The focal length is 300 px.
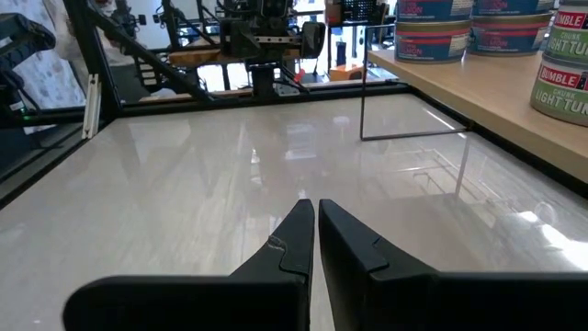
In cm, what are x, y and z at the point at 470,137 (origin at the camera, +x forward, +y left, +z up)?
(50.5, -30.0, 4.8)

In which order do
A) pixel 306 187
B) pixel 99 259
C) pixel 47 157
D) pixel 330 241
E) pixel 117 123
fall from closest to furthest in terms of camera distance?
pixel 330 241
pixel 99 259
pixel 306 187
pixel 47 157
pixel 117 123

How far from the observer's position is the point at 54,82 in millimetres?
3052

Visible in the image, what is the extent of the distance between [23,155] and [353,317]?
28.15 inches

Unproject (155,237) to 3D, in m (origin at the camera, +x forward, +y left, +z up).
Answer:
(0.328, 0.155, -0.080)

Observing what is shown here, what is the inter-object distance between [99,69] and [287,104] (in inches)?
17.41

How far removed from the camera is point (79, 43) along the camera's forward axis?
0.662m

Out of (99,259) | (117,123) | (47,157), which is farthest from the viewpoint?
(117,123)

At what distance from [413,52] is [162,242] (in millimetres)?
357

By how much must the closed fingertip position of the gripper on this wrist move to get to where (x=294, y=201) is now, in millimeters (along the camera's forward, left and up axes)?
(265, 12, -27)

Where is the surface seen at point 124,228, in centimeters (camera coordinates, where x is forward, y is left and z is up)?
(34.5, 20.0, -7.3)

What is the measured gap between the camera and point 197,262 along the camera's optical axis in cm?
29.4

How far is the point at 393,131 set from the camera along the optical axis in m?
0.543

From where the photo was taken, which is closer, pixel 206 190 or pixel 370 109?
pixel 206 190

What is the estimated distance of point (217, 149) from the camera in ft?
1.712

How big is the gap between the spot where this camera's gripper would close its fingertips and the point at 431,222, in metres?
0.262

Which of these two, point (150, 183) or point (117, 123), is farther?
point (117, 123)

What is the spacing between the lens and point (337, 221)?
8.4 cm

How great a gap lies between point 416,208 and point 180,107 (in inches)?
23.18

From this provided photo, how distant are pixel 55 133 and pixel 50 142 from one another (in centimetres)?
5.5

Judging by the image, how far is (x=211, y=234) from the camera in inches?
12.92

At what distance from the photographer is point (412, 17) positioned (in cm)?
33.1

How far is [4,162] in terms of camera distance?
1.759 ft

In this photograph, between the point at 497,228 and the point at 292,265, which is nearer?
the point at 292,265

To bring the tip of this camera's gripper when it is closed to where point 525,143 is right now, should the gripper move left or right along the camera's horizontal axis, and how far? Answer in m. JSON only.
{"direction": "right", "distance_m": 0.127}

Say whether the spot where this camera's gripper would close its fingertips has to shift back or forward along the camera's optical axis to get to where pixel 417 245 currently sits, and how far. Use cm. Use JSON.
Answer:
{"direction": "forward", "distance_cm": 18.9}

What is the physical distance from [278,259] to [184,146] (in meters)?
0.522
